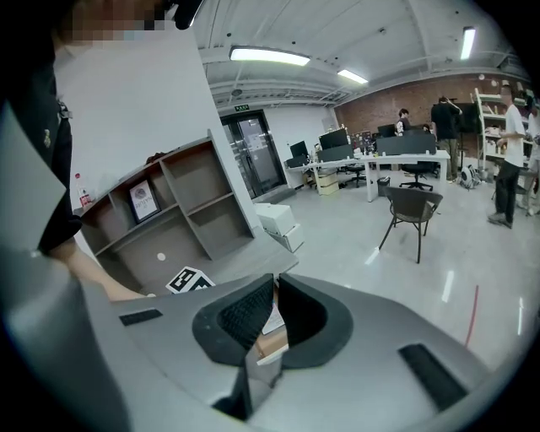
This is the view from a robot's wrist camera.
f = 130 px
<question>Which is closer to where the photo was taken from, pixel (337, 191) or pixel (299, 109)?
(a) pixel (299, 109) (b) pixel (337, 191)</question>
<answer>b</answer>
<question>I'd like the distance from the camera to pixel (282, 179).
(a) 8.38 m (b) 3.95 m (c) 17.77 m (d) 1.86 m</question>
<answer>b</answer>
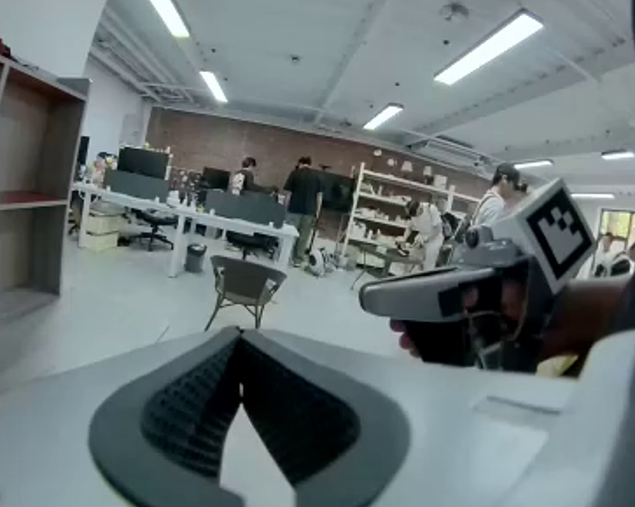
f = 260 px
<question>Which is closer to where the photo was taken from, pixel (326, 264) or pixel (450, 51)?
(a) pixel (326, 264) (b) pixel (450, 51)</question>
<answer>b</answer>
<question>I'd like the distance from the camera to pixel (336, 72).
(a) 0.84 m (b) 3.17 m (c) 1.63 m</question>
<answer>b</answer>
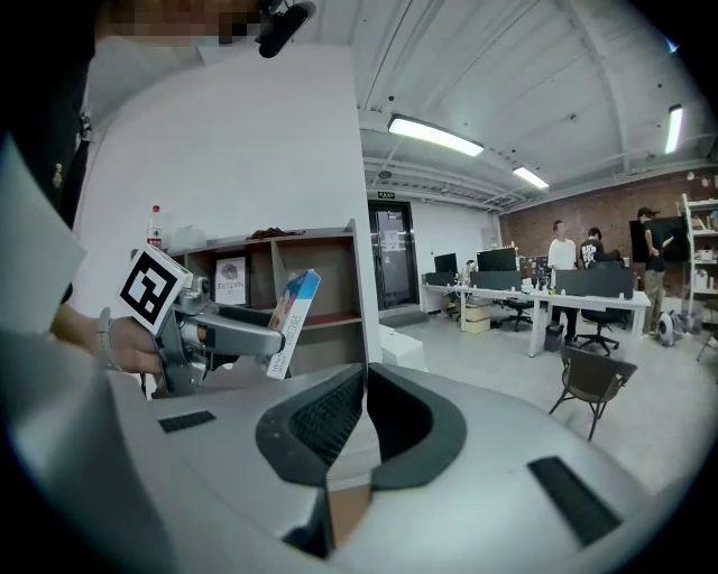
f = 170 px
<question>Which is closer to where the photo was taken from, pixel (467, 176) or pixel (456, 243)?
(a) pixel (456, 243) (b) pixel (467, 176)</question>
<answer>b</answer>
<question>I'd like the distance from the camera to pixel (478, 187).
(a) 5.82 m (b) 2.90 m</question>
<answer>b</answer>
